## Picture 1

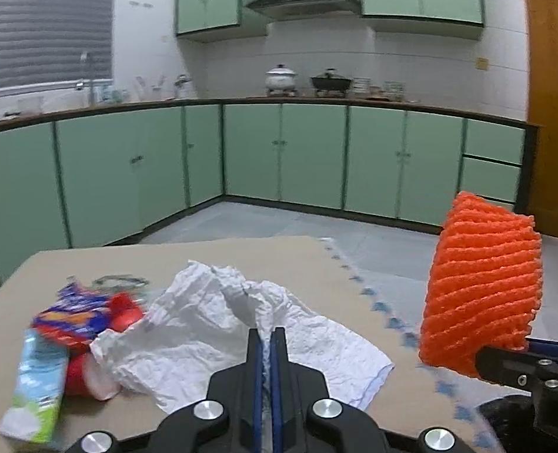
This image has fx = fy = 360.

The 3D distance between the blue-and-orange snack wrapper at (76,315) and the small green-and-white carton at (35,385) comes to 0.08 m.
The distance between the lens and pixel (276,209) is 2.53 m.
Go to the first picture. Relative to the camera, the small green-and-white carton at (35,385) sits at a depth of 0.22 m.
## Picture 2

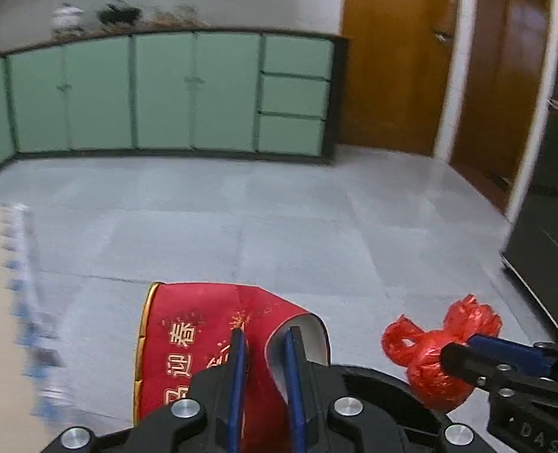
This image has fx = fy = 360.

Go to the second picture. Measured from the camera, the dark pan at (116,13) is 1.73 m away.
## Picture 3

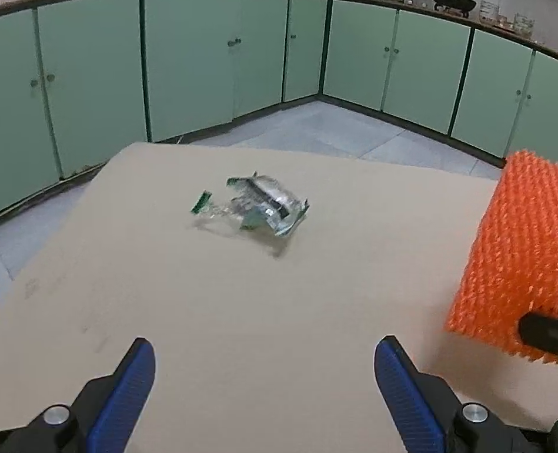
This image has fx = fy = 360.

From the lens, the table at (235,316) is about 0.22 m away.
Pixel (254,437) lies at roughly 0.15 m from the camera.
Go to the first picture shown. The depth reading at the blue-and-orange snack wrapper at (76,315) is 0.28 m.
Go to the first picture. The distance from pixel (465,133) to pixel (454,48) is 0.80 m.
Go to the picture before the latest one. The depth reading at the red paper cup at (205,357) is 0.12 m.
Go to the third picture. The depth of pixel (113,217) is 0.29 m.
